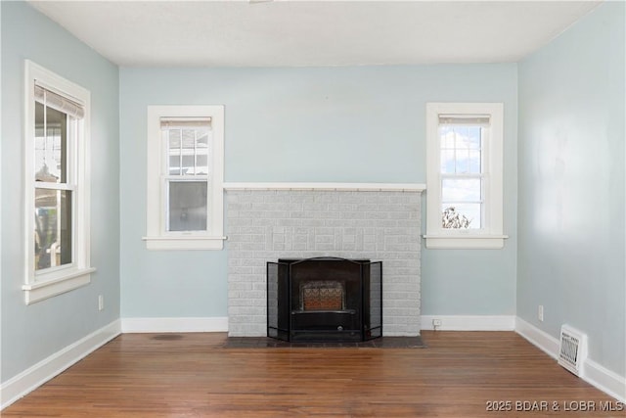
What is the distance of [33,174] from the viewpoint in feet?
10.9

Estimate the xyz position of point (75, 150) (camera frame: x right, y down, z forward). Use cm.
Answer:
(-198, -49, 406)

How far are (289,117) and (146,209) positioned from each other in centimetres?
170

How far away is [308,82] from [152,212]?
203 centimetres

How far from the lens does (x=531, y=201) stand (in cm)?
446

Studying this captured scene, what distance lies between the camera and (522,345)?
14.3 feet

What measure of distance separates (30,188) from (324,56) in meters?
2.68

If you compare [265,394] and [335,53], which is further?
[335,53]

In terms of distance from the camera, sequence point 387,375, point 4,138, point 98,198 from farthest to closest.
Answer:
point 98,198, point 387,375, point 4,138

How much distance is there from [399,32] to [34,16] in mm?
2680

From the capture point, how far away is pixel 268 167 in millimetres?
4859

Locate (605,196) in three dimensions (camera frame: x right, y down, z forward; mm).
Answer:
(1980, -86, 3279)

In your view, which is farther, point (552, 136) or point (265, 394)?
point (552, 136)

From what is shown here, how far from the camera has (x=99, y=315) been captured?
14.4ft

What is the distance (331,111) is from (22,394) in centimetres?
346

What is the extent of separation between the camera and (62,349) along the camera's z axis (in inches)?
147

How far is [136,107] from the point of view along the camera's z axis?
4.85 meters

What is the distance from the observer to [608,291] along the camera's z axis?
3.25m

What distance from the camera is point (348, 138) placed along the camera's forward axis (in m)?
4.85

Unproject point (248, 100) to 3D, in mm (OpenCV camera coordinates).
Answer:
(-641, -1087, 4855)

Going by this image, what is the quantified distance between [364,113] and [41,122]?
9.31 ft

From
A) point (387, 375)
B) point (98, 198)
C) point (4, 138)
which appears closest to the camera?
point (4, 138)
